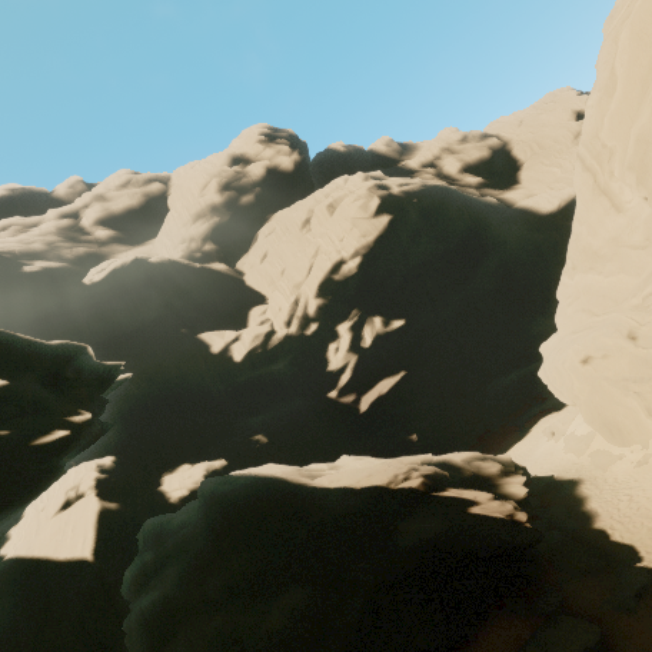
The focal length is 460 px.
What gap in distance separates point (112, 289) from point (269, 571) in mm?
55543

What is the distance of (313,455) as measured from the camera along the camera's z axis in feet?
157

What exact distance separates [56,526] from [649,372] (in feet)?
141

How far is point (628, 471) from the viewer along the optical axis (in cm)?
2322

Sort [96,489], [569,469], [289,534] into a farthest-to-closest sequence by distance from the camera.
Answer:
[96,489]
[569,469]
[289,534]

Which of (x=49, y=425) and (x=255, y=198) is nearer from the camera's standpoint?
(x=49, y=425)

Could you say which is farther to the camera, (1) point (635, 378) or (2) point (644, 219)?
(2) point (644, 219)

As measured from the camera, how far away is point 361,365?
55.2 m

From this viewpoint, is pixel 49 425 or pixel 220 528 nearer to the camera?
pixel 49 425

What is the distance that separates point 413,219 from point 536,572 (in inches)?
2026

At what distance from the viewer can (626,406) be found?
954 inches

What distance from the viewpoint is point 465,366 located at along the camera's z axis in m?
55.2

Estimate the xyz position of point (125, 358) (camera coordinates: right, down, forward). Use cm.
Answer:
(-2456, 408, 5742)

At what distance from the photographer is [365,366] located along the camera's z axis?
5549cm

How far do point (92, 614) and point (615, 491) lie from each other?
32.9 metres

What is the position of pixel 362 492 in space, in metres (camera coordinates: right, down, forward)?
(1.62, 7.26, 19.49)

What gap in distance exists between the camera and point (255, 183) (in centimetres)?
7789

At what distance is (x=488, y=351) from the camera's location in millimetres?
56076

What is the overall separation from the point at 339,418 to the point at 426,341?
46.7 feet

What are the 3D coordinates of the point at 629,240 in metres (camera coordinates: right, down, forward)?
(18.37, -5.10, 27.01)

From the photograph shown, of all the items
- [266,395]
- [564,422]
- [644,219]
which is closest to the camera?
[644,219]

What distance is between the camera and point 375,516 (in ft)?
59.5

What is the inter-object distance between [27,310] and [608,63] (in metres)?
65.0
